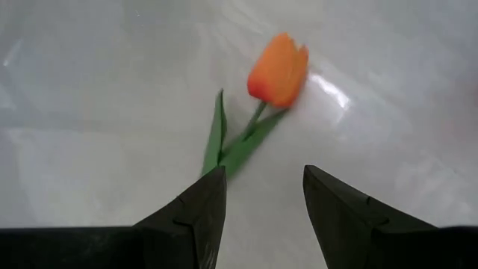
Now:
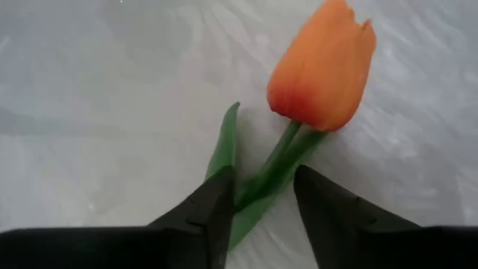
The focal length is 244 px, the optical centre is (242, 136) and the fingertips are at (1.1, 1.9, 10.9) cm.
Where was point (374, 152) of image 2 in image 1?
[314, 121]
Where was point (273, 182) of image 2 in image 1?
[250, 134]
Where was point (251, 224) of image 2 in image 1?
[236, 165]
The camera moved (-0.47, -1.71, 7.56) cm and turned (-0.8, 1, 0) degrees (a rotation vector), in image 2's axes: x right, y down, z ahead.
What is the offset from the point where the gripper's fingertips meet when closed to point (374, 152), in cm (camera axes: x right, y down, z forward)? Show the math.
In image 1: (314, 121)
Lens distortion: small
Corrected for the turn = (314, 121) rotated by (0.8, -1, 0) degrees = (309, 118)
Shift in x = 309 − 374 = -65 px
Pixels from centre = 309 − 242 = 67 px
Depth = (focal length × move right − pixels from centre × move ahead) ÷ shift = (244 × (-0.47) − 67 × 7.56) ÷ (-65) = (-114.68 − 506.52) ÷ (-65) = -621.2 ÷ (-65) = 9.6 cm
Right of the camera = (x − centre x) × depth ÷ focal length = (374 − 242) × 9.6 ÷ 244 = 5.2 cm
Down from the camera = (y − centre y) × depth ÷ focal length = (152 − 136) × 9.6 ÷ 244 = 0.6 cm
Offset = (right, down, depth) − fingertips = (5.2, 0.6, 9.6) − (1.1, 1.9, 10.9) = (4.1, -1.3, -1.3) cm
Would closing now pinch that exact spot? maybe
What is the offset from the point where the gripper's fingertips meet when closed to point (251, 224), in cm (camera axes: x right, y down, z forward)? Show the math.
In image 1: (236, 165)
Lens distortion: small
Corrected for the turn = (236, 165) rotated by (0.8, -1, 0) degrees = (232, 162)
Shift in y = 162 − 224 = -62 px
Pixels from centre = 162 − 136 = 26 px
Depth = (focal length × move down − pixels from centre × move ahead) ÷ shift = (244 × (-1.71) − 26 × 7.56) ÷ (-62) = (-417.24 − 196.56) ÷ (-62) = -613.8 ÷ (-62) = 9.9 cm
Right of the camera = (x − centre x) × depth ÷ focal length = (251 − 242) × 9.9 ÷ 244 = 0.4 cm
Down from the camera = (y − centre y) × depth ÷ focal length = (224 − 136) × 9.9 ÷ 244 = 3.6 cm
Offset = (right, down, depth) − fingertips = (0.4, 3.6, 9.9) − (1.1, 1.9, 10.9) = (-0.7, 1.7, -1.0) cm
Would closing now pinch that exact spot? maybe
